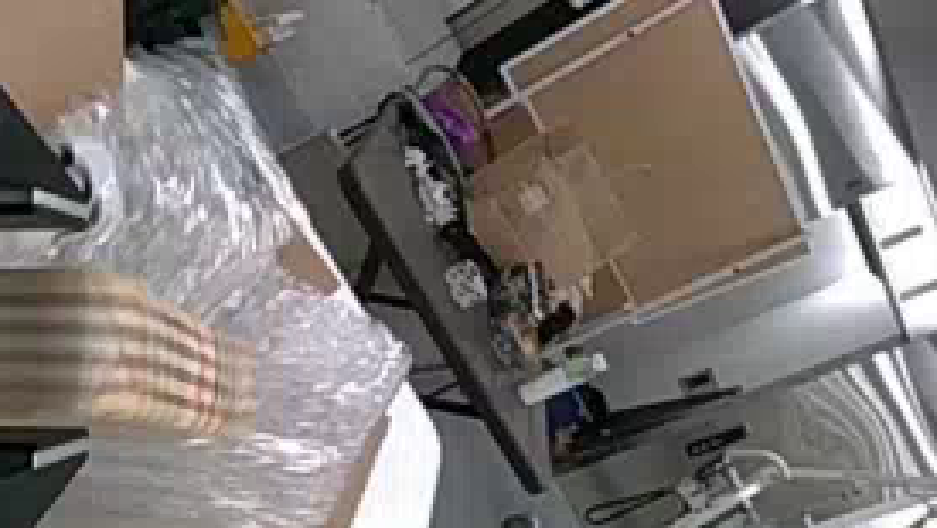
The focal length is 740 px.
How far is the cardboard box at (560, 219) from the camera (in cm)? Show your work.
Physical span ≈ 34.7 cm
Opposite edges: (516, 150), (591, 268)
Span in the image = sqrt((591 - 516)^2 + (268 - 150)^2) = 140 px
Distance = focal length * physical span / span in the image = 740 * 34.7 / 140 = 183.4 cm
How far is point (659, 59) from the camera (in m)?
3.121
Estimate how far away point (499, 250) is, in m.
1.814
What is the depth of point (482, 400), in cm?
140.3
